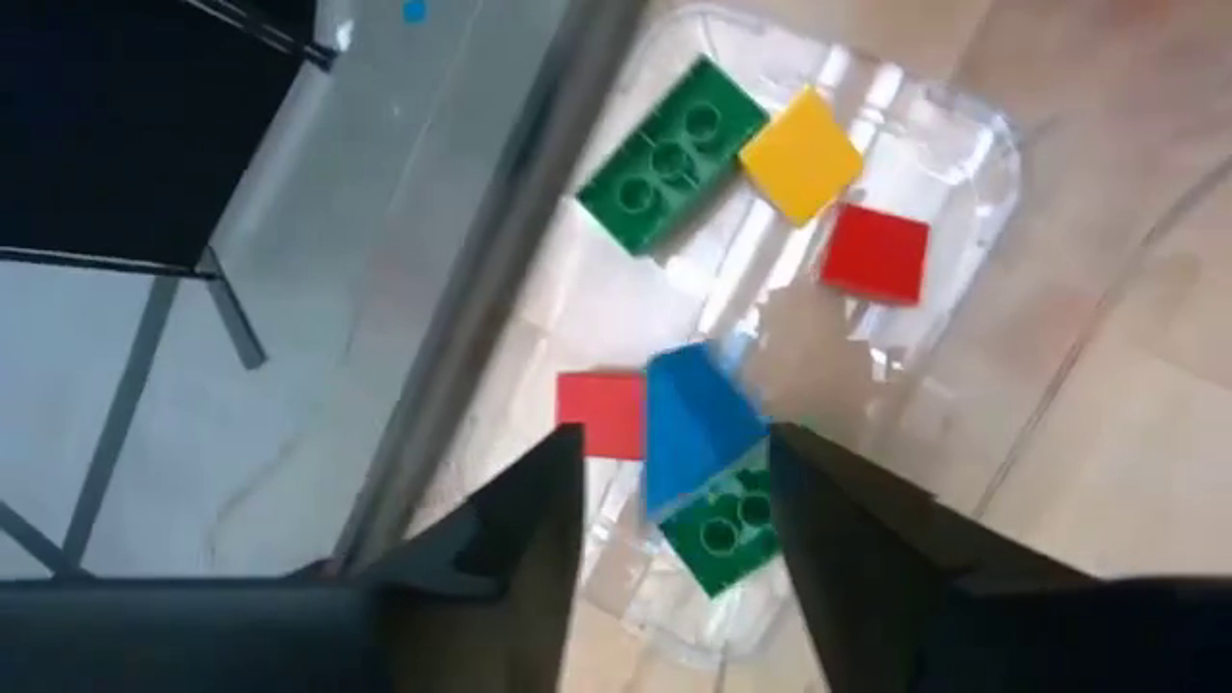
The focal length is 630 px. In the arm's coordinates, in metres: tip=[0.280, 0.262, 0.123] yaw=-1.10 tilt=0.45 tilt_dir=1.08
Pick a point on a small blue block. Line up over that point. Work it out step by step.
Small blue block: at (688, 428)
Where the gripper would land: (735, 415)
Gap right in the picture ≈ -0.015 m
Gap up in the picture ≈ -0.003 m
Picture right, in the arm's axes = (cos(yaw), sin(yaw)) = (cos(-1.10), sin(-1.10)) = (0.454, -0.891)
Picture up, in the arm's axes = (-sin(yaw), cos(yaw)) = (0.891, 0.454)
Move = gap right × picture right + gap up × picture up = -0.015 × (0.454, -0.891) + (-0.003) × (0.891, 0.454) = (-0.009, 0.012) m
New position = tip + move = (0.280, 0.262) + (-0.009, 0.012) = (0.271, 0.274) m
Length of the move = √((-0.009)² + 0.012²) = 0.015 m
Lined up before moving (within 0.02 m)? 0.015 < 0.02, so yes
